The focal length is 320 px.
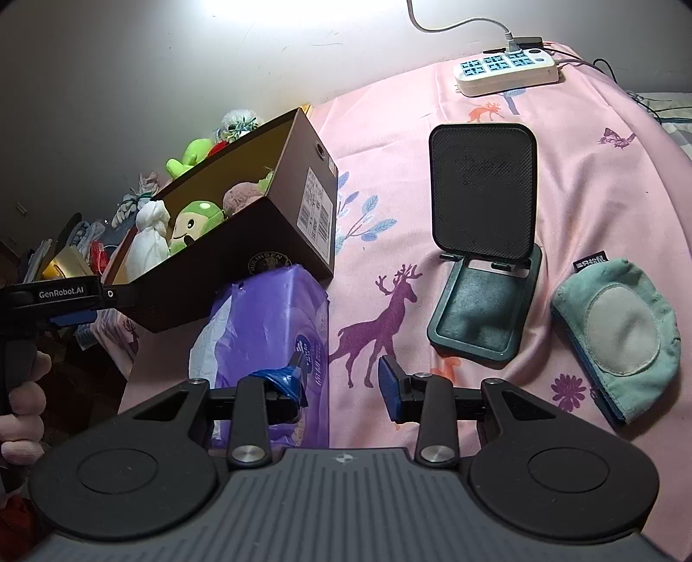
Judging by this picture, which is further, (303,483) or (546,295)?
(546,295)

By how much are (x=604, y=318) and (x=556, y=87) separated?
0.39m

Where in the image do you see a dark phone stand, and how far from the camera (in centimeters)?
(480,268), 24.8 centimeters

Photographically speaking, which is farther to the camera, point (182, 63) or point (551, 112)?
point (182, 63)

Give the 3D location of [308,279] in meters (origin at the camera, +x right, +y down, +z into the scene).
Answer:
(-0.032, -0.001, 0.276)

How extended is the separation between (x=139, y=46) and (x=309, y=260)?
769mm

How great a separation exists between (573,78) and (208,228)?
59.4 cm

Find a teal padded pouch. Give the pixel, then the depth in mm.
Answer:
(618, 333), 151 mm

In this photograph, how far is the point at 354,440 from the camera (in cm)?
21.5

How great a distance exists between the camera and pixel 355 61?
0.56m

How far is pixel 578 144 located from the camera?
26.7 centimetres

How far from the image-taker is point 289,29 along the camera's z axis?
0.51 metres

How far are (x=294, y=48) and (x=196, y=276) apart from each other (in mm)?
550

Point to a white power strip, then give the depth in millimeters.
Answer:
[506,71], 360 millimeters

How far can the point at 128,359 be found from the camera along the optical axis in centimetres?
62.0

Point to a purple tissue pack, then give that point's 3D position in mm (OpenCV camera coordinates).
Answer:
(268, 337), at (-56, 41, 227)

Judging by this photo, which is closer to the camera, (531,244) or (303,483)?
(303,483)

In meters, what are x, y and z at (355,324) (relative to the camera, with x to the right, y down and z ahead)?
(0.009, 0.037, 0.281)

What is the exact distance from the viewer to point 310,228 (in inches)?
12.11

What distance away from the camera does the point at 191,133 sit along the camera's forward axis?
29.24 inches

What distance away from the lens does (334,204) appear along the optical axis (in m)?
0.39
